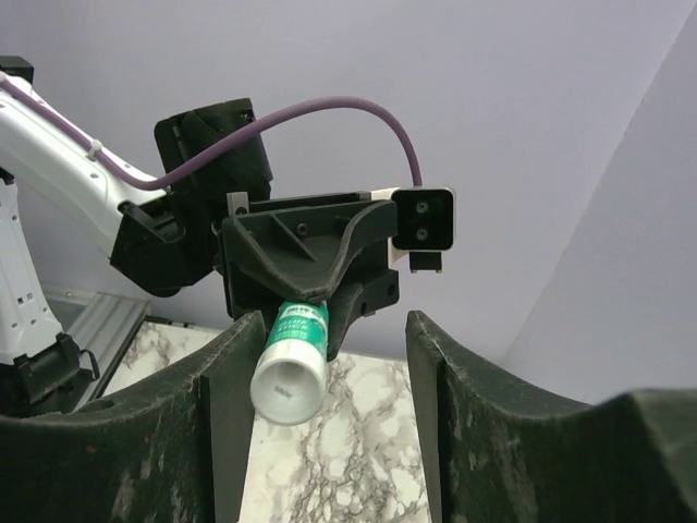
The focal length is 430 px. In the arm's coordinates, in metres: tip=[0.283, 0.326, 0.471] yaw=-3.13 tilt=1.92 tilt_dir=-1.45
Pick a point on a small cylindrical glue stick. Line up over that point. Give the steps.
Small cylindrical glue stick: at (289, 381)
Going straight down, the gripper lands at: (333, 324)
Offset right in the picture ≈ -0.012 m
Offset up in the picture ≈ -0.038 m
Picture right, in the arm's axes = (cos(yaw), sin(yaw)) = (cos(-3.13), sin(-3.13)) = (-1.000, -0.012)
Picture up, in the arm's axes = (-sin(yaw), cos(yaw)) = (0.012, -1.000)
Move = offset right × picture right + offset up × picture up = -0.012 × (-1.000, -0.012) + (-0.038) × (0.012, -1.000) = (0.012, 0.038) m
New position = tip + move = (0.283, 0.326) + (0.012, 0.038) = (0.295, 0.364) m
Distance to move = √(0.012² + 0.038²) = 0.040 m
Lined up already (within 0.02 m)? 0.040 ≥ 0.02, so no
